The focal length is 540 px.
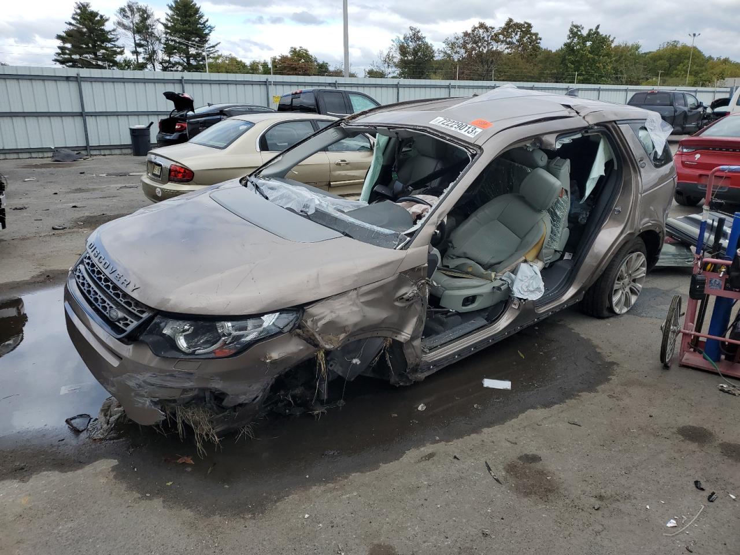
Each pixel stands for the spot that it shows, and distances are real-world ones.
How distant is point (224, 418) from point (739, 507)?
101 inches

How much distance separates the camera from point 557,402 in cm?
360

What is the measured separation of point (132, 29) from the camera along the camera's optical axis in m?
62.6

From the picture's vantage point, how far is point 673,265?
6074 mm

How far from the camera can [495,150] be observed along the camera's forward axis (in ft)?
11.2

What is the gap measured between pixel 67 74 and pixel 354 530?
58.6ft

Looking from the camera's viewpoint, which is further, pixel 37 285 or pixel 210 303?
pixel 37 285

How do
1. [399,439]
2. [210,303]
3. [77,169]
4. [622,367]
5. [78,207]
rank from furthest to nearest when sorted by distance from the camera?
[77,169] → [78,207] → [622,367] → [399,439] → [210,303]

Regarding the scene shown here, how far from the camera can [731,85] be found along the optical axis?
43.5m

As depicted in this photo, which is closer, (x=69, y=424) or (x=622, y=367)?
(x=69, y=424)

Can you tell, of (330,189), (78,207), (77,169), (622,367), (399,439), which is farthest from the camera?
(77,169)

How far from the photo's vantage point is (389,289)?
2.93m

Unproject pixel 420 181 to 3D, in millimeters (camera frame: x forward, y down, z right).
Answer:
(4812, -846, 442)

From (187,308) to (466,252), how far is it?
2346 mm

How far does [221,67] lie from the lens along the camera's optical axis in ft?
206

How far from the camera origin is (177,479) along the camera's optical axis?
2.75 metres

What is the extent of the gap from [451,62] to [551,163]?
53.5 m

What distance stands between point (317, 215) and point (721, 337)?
114 inches

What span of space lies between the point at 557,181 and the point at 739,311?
1.57m

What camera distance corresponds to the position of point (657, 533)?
2.49 meters

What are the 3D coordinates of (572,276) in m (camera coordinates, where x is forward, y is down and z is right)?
(4.38, -0.01, 1.63)

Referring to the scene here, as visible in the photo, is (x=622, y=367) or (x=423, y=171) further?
(x=423, y=171)

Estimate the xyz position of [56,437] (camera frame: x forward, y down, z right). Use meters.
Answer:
(3.05, 0.90, -1.76)
